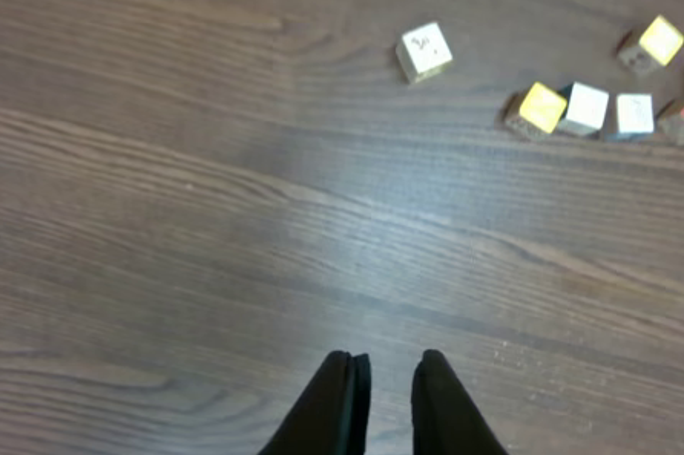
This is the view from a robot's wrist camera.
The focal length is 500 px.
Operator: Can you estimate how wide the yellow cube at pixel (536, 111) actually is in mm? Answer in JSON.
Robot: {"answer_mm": 36}
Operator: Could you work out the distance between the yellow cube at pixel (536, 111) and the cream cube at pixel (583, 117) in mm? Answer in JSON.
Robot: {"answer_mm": 39}
